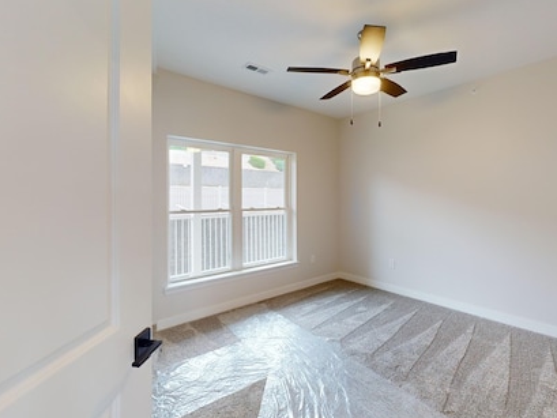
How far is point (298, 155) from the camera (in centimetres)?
427

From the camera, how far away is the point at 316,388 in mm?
2112

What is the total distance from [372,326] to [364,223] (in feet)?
5.65

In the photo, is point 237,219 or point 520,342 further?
point 237,219

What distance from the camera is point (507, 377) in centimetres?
211

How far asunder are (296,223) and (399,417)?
2.73 metres

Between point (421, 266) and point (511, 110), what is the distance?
6.56 ft

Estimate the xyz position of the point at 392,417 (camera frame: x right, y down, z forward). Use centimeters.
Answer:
(70, 125, 182)

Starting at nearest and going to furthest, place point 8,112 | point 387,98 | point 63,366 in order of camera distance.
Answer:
point 8,112, point 63,366, point 387,98

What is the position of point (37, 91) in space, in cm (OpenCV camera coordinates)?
(-43, -21, 57)

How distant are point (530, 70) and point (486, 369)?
2773 mm

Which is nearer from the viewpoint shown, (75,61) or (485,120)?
(75,61)

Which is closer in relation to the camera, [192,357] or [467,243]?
[192,357]

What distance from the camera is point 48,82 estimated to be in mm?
595

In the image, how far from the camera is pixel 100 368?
75cm

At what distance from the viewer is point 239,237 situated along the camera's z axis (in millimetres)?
3817

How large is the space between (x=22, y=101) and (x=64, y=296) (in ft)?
1.21

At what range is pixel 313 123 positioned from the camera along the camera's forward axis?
173 inches

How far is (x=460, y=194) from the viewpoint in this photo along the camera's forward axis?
331 centimetres

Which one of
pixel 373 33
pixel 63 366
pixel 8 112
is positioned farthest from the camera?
pixel 373 33

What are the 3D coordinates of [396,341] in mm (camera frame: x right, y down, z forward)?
(1100, 1196, 2717)

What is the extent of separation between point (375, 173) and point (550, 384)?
2.85m

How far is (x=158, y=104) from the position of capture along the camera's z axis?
306cm
